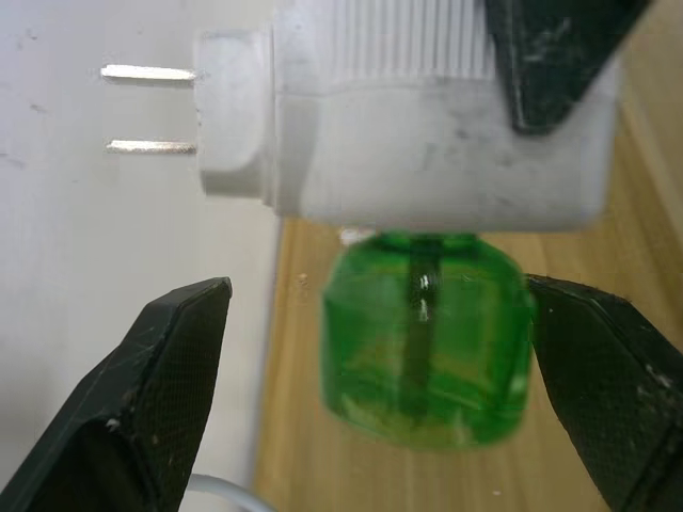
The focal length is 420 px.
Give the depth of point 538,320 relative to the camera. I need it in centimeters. ~9.2 cm.
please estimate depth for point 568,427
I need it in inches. ~3.1 in.
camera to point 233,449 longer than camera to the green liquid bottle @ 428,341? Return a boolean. True
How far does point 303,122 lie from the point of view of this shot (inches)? ~2.4 in.
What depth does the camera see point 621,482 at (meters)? ~0.065 m.
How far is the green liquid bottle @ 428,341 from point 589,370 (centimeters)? ~2.8 cm.
